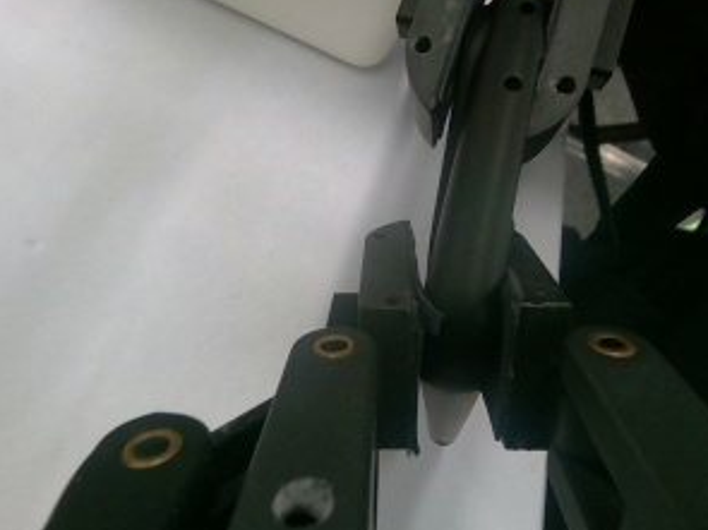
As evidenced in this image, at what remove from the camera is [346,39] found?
0.949ft

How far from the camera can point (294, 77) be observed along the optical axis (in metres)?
0.292

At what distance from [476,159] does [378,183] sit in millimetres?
191

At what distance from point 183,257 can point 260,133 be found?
0.080 m

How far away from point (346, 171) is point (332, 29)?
3.19 inches

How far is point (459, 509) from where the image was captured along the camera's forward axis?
227mm

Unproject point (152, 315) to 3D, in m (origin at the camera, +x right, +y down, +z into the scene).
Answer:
(-0.083, 0.021, 0.219)

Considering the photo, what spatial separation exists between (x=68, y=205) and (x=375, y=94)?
0.174 meters

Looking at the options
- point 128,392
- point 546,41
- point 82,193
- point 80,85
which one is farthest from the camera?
point 80,85

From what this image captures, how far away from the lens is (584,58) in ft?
0.355

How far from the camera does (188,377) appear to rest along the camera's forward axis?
214 millimetres

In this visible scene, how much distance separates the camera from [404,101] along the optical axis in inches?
12.33

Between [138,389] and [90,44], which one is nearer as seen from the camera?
[138,389]

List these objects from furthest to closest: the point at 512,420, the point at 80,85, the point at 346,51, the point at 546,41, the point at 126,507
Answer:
the point at 346,51
the point at 80,85
the point at 546,41
the point at 512,420
the point at 126,507

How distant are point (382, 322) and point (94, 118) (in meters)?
0.221

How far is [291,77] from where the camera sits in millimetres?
292

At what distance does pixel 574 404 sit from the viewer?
6.6cm

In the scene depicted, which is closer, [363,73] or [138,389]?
[138,389]

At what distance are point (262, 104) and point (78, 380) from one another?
0.160m

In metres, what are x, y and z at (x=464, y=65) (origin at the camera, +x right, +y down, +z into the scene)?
(0.022, -0.040, 0.102)

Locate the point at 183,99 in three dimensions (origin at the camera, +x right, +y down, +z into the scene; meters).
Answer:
(-0.085, -0.083, 0.264)

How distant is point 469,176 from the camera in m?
0.093

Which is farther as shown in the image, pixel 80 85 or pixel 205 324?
pixel 80 85
